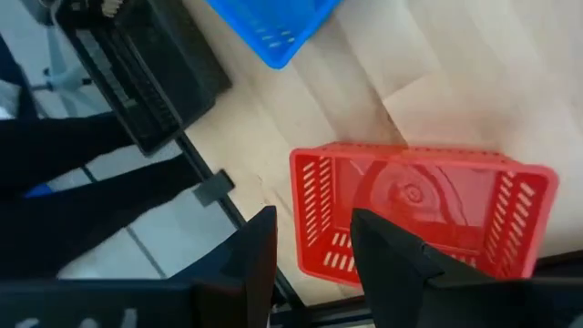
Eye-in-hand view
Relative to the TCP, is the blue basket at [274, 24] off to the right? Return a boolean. False
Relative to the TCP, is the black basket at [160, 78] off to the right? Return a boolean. False
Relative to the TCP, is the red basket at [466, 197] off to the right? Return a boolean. True
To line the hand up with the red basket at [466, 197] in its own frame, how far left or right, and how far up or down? Aligning the claw with the red basket at [466, 197] in the gripper's frame takes 12.9 cm right and 4.9 cm down.
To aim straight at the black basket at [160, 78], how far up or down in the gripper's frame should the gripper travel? The up/down move of the end effector in its own frame that lines it up with the black basket at [160, 78] is 3.2 cm up.
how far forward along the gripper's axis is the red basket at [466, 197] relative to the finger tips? Along where the gripper points, the separation between its tips and the red basket at [466, 197] is 11.3 cm.
